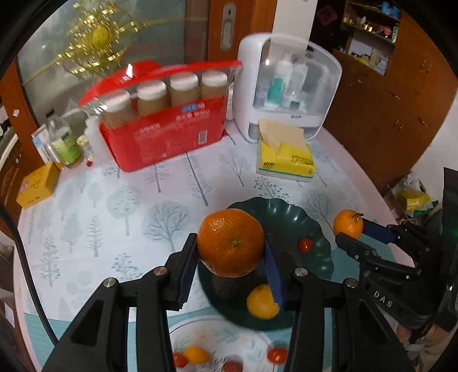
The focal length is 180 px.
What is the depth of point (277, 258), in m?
0.089
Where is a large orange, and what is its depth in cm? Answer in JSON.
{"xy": [229, 235], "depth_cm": 9.9}
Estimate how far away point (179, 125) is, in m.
0.334
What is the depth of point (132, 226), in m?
0.302
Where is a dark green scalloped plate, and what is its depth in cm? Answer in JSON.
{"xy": [286, 221], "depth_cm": 32.4}
